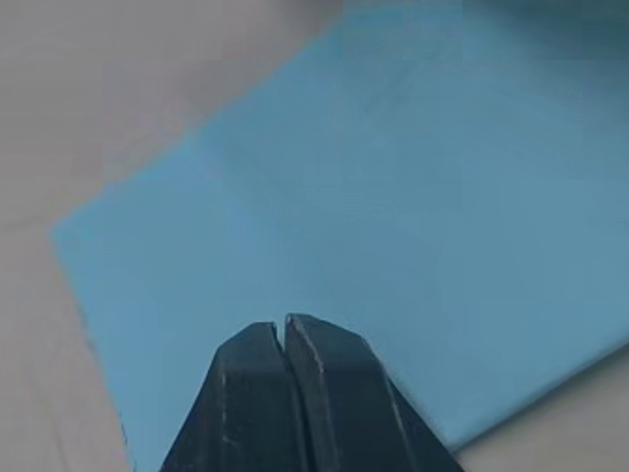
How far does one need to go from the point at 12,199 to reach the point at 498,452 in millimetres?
107

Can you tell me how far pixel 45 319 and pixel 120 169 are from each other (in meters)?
0.036

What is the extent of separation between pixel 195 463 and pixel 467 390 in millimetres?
40

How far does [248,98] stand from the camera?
0.145 metres

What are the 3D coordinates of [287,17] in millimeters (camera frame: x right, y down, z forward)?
(-6, -46, 155)

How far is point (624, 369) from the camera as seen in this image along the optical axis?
9.3 centimetres

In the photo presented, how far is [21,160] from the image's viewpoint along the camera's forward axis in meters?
0.156

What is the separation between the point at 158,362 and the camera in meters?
0.109

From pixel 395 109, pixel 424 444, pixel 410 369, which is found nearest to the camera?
pixel 424 444

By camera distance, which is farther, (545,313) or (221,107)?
(221,107)

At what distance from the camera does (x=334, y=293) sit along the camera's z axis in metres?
0.108

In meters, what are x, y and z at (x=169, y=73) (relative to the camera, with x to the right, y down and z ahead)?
(-0.032, -0.035, 0.159)

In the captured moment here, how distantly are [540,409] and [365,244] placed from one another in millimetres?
36

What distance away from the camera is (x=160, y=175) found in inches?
5.57

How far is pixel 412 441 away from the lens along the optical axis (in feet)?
0.224

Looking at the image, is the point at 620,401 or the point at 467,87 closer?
the point at 620,401

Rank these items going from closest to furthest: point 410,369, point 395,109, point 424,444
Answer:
point 424,444, point 410,369, point 395,109

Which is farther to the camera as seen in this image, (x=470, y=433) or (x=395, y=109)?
(x=395, y=109)

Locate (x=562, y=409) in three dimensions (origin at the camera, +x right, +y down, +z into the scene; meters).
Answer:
(0.030, 0.021, 0.092)

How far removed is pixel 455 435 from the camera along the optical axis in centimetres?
9.0

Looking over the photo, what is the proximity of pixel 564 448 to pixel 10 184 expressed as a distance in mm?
118

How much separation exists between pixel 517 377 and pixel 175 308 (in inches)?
2.10

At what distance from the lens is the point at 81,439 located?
0.108 m
